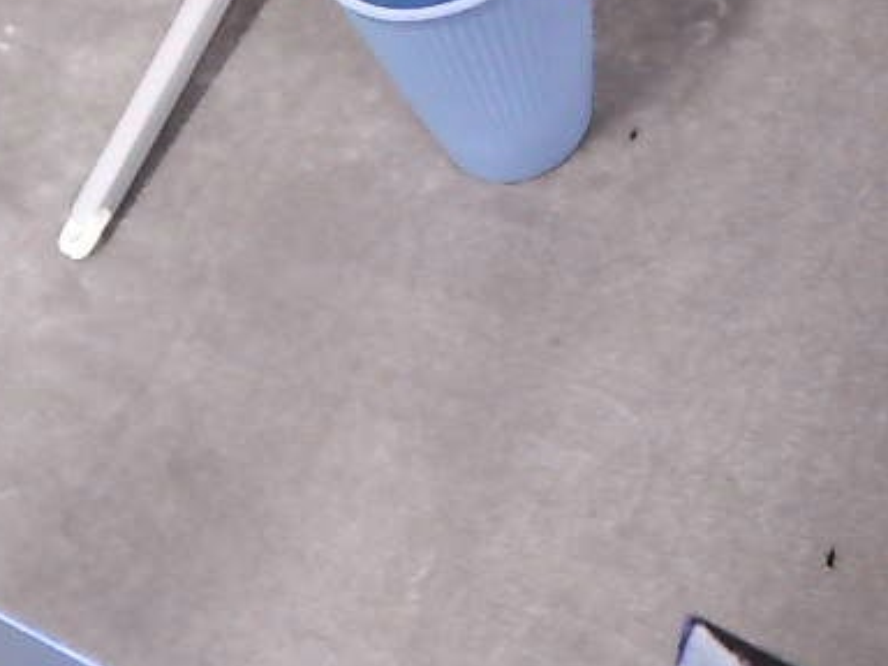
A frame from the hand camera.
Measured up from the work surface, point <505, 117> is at 1.8 in.
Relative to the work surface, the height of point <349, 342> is 0.0 in.
